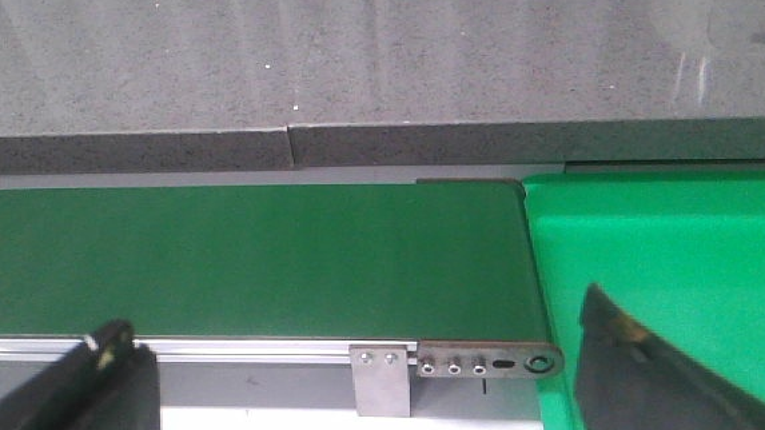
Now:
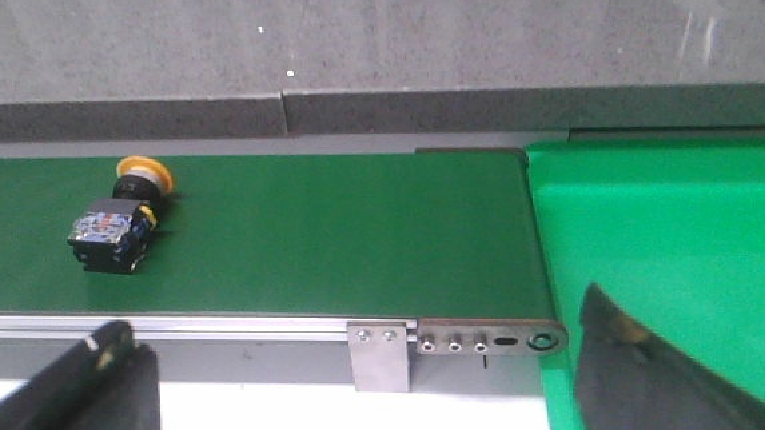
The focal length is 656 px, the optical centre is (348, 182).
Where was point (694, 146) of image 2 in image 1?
[687, 178]
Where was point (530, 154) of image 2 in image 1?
[527, 186]
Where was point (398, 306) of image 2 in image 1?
[399, 329]
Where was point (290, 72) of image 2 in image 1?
[295, 107]
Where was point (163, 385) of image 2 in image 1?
[167, 409]
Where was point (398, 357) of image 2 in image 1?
[399, 380]
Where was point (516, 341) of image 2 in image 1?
[513, 363]
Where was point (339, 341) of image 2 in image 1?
[342, 364]
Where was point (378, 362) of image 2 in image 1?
[380, 386]
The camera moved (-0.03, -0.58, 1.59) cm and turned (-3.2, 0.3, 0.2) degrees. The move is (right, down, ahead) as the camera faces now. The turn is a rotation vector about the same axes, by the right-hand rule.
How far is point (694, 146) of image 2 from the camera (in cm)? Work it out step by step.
Same point in image 1: (687, 178)
Lens distortion: small
Without the rotation = (687, 178) rotated by (3.2, -0.3, -0.2) degrees = (683, 140)
Shift in x = 683 - 694 = -11 px
Pixels from centre = 683 - 348 = 335 px
Depth = (focal length * move right - pixels from centre * move ahead) / shift = (656 * (-0.03) - 335 * 1.59) / (-11) = (-19.68 - 532.65) / (-11) = -552.33 / (-11) = 50.2 cm
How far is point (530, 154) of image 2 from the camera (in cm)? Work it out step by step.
Same point in image 1: (527, 186)
Lens distortion: small
Without the rotation = (527, 186) rotated by (3.2, -0.3, -0.2) degrees = (523, 149)
Shift in x = 523 - 530 = -7 px, too small to triangulate
Estimated depth: about 52.5 cm
